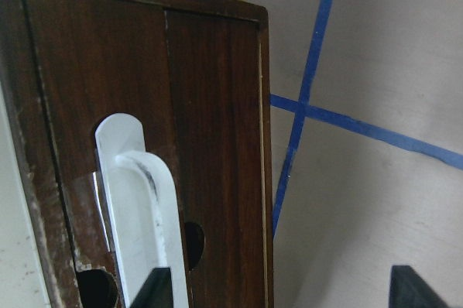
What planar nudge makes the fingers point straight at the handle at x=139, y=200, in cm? 7.9 centimeters left and 1.8 centimeters up.
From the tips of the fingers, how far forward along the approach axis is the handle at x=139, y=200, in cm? 5.3 centimeters.
